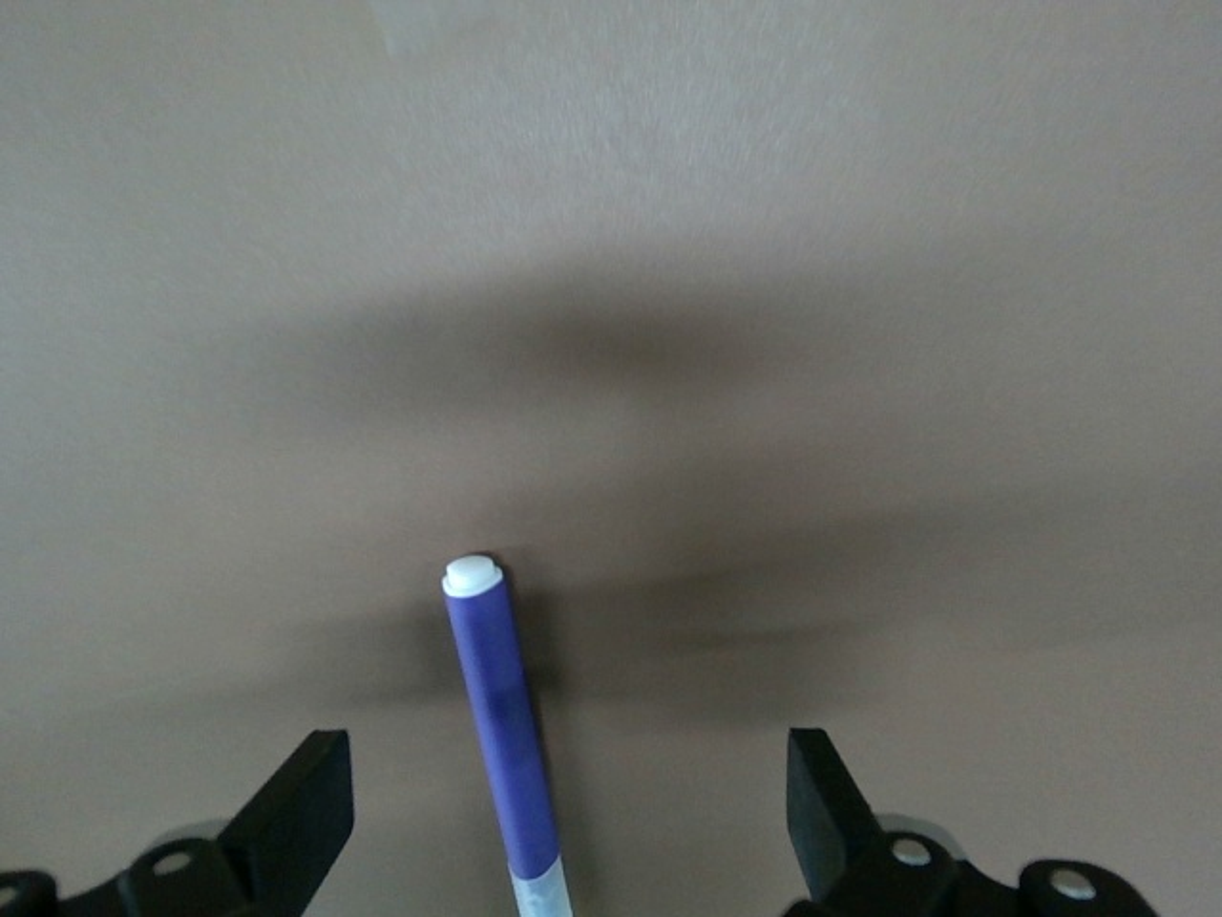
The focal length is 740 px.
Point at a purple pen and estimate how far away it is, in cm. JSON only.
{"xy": [503, 726], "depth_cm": 19.7}
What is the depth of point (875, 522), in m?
0.188
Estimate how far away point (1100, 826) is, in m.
0.217
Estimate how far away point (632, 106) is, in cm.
15.8
